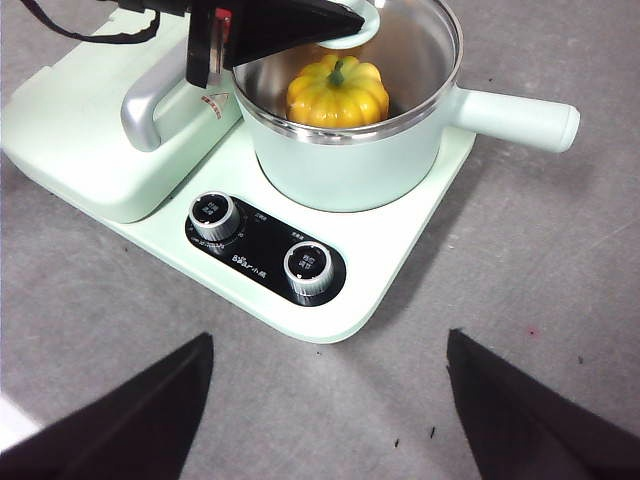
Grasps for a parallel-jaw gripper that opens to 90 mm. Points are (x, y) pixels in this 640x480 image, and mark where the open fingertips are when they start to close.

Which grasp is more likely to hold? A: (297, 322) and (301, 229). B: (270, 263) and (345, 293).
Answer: B

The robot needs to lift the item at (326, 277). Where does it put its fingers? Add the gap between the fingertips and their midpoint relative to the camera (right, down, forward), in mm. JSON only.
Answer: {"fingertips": [[265, 275], [355, 271]], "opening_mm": 64, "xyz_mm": [-12, 25, 317]}

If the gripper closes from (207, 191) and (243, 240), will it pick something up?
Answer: Yes

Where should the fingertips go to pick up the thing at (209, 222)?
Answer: [[198, 191], [228, 255]]

